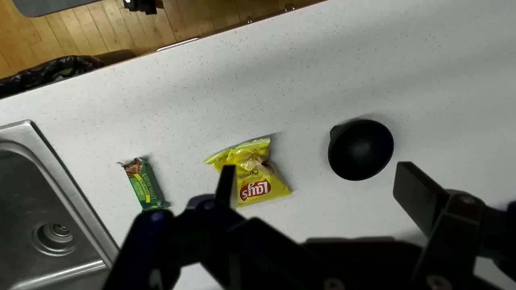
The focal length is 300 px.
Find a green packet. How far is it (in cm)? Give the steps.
Position in the image: (140, 174)
Opposite edges: (134, 190), (155, 180)
Size in the image = √((155 − 134)² + (190 − 180)²) = 23 px
Real size ≈ 4.3 cm
Distance = focal length × real size / size in the image = 300 × 4.3 / 23 = 56.1 cm
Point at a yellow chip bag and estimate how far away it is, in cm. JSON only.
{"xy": [260, 187], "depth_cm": 57.4}
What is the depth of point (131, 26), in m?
1.23
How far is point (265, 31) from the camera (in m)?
0.49
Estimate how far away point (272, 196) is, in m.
0.59
